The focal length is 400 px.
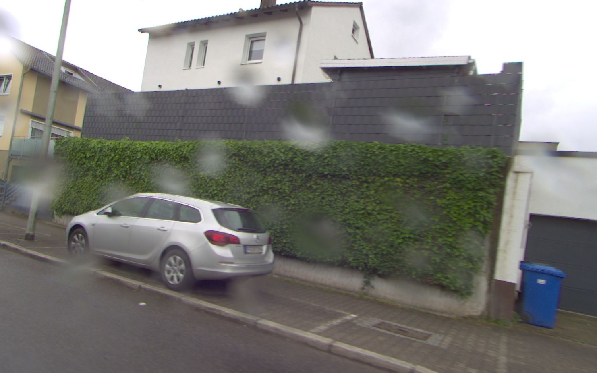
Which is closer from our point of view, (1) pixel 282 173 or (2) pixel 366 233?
(2) pixel 366 233

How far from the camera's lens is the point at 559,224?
9.85 m

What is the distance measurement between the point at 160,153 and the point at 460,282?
8.39 meters

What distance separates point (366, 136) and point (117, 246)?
5720 mm

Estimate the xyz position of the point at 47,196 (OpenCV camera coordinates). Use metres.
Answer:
(-9.44, 0.36, 14.48)

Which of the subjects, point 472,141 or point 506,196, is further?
point 472,141

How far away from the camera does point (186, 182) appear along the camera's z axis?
35.2ft

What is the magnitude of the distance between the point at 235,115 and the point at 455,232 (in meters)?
6.54

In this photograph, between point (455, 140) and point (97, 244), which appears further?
point (455, 140)

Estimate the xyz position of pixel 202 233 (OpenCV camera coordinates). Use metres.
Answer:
(-1.49, 0.71, 6.09)

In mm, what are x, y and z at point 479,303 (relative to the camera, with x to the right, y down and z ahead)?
(3340, 2078, 7411)

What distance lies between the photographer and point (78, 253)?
748 cm

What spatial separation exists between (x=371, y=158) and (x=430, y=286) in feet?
8.99

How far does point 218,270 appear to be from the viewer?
5.90m

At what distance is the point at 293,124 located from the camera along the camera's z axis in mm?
10120

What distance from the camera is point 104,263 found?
24.8ft

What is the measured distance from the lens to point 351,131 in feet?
30.6

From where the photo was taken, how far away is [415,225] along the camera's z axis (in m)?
7.82

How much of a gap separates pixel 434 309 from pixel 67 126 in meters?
30.0

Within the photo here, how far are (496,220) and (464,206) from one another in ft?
2.14

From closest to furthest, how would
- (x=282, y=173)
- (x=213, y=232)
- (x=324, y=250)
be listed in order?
(x=213, y=232)
(x=324, y=250)
(x=282, y=173)

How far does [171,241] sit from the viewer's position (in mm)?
6303

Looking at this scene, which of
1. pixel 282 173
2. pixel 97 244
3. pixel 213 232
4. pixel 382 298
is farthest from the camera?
pixel 282 173
